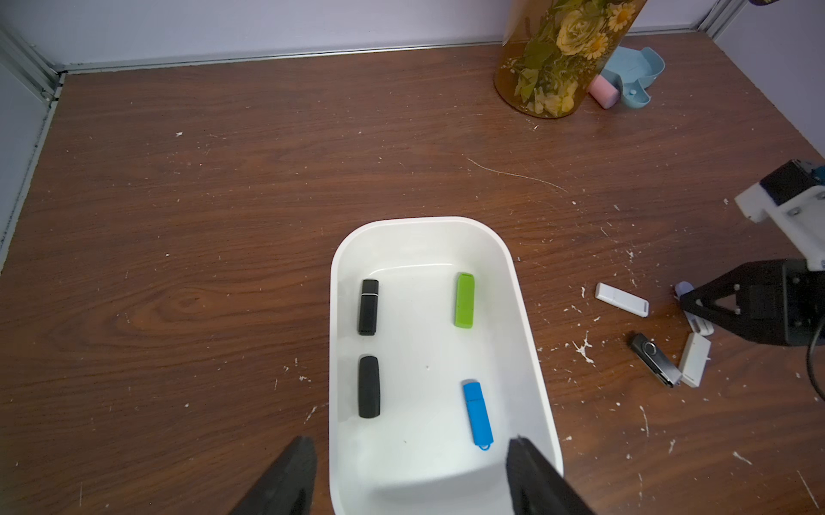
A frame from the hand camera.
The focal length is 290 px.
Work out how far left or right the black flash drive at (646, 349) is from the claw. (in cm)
right 24.8 cm
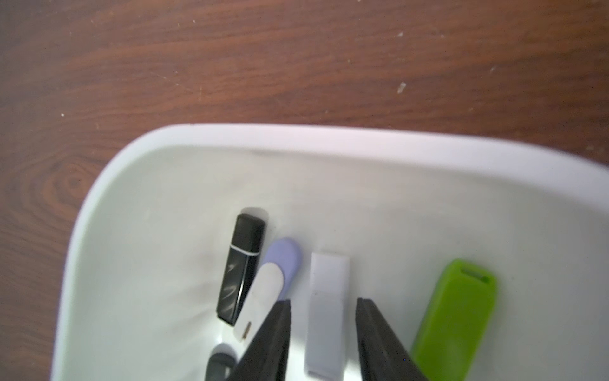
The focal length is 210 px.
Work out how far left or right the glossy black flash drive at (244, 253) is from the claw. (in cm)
left 4.4 cm
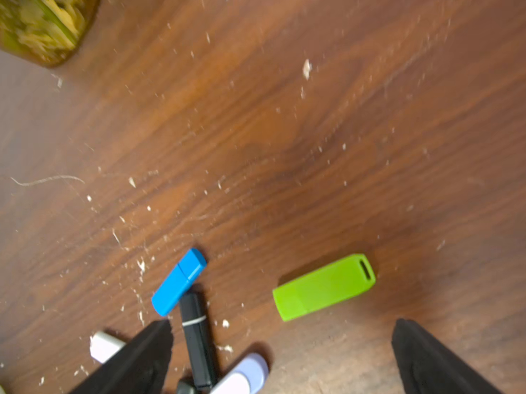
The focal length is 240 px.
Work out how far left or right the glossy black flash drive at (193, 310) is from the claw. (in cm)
left 5.9 cm
